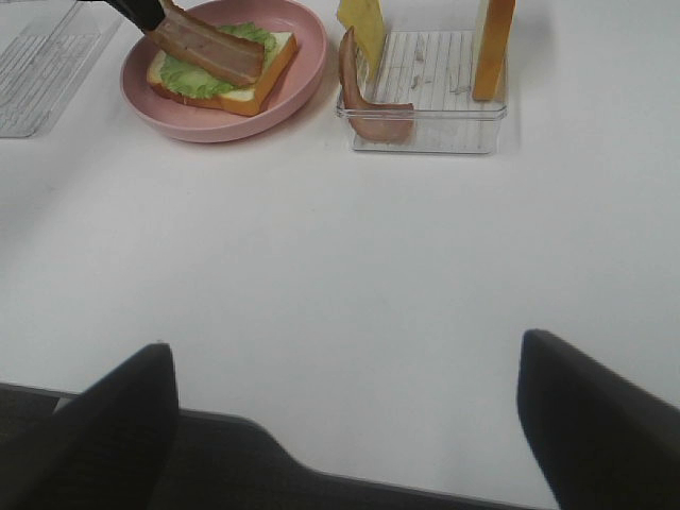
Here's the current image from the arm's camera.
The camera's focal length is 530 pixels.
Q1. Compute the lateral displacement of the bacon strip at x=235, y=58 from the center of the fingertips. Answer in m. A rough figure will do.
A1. left by 0.09 m

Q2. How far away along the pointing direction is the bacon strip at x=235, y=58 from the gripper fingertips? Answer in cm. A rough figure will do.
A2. 43 cm

